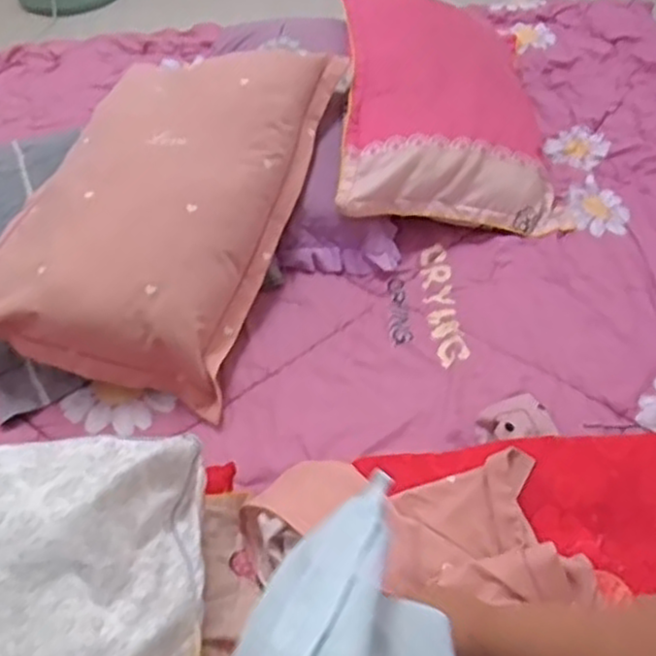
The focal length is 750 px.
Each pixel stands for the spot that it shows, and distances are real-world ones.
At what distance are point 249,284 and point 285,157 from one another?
20.8 cm

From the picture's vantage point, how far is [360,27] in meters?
1.347

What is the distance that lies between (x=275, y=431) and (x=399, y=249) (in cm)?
38.3

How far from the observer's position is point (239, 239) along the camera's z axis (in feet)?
3.525

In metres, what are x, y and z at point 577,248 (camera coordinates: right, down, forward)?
(0.395, -0.125, 1.158)

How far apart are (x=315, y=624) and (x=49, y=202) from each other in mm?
914

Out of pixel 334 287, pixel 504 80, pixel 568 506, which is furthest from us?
pixel 504 80

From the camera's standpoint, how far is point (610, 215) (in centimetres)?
118.8

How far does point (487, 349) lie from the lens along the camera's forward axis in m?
1.067

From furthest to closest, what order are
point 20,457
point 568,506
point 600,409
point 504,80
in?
1. point 504,80
2. point 600,409
3. point 568,506
4. point 20,457

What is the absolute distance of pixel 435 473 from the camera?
0.893 meters

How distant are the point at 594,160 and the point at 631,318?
370mm

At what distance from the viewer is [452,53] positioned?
1.282m

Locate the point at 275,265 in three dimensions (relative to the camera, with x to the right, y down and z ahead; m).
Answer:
(-0.082, -0.099, 1.195)

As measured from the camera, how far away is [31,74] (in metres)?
1.664

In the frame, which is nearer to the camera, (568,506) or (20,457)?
(20,457)

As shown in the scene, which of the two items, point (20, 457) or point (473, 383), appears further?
point (473, 383)

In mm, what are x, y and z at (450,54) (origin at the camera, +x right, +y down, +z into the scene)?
(212, -473, 1278)

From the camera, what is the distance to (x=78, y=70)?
168.9cm

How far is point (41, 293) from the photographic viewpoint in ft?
3.352

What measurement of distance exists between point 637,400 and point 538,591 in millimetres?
375

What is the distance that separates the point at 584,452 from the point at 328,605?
1.748 ft

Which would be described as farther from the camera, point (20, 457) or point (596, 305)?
point (596, 305)
